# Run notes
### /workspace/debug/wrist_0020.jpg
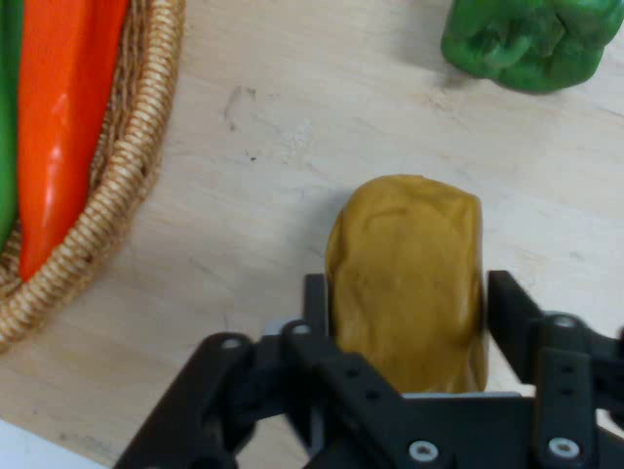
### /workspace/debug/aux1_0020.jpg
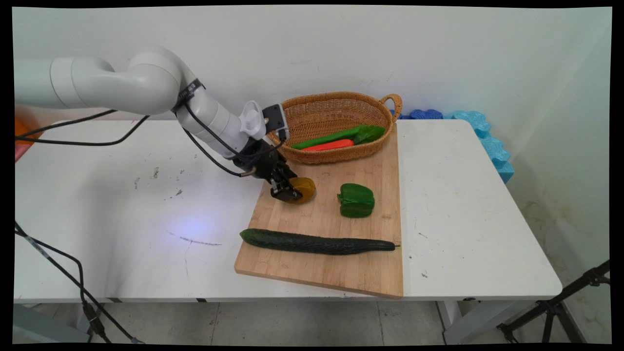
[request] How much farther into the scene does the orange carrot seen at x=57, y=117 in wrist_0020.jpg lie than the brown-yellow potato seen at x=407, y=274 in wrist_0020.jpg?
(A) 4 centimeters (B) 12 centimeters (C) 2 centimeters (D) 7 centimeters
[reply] (A) 4 centimeters
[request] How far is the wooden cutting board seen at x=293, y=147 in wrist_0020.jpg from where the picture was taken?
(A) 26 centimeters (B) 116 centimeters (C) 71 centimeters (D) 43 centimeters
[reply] (A) 26 centimeters
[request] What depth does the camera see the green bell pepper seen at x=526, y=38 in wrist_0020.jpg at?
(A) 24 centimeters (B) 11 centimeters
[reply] (A) 24 centimeters
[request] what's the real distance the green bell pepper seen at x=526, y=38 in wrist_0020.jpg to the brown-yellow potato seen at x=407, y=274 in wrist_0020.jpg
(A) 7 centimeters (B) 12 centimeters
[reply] (B) 12 centimeters
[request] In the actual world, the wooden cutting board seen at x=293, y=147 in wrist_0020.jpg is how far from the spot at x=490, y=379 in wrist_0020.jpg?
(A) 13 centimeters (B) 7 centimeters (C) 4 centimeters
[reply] (A) 13 centimeters
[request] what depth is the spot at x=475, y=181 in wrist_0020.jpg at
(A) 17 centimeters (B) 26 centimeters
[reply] (B) 26 centimeters
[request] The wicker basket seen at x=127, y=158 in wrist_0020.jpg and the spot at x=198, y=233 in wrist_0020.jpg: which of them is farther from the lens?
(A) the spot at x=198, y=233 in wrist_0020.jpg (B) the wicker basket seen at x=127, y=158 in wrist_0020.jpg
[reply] (A) the spot at x=198, y=233 in wrist_0020.jpg
